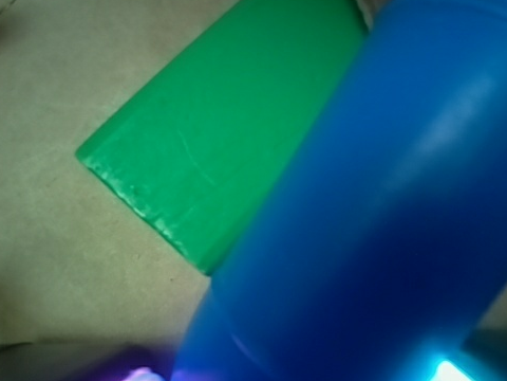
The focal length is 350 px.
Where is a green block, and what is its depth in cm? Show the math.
Pixel: (195, 150)
Edge pixels: (187, 48), (295, 149)
Size in the image = √((295 − 187)² + (149 − 48)²) = 148 px
Real size ≈ 2.5 cm
Distance = focal length × real size ÷ size in the image = 350 × 2.5 ÷ 148 = 5.9 cm
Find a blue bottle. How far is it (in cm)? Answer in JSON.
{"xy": [413, 216], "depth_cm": 4.9}
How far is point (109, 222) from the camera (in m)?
0.07
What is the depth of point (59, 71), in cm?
6.8
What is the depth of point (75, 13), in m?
0.07
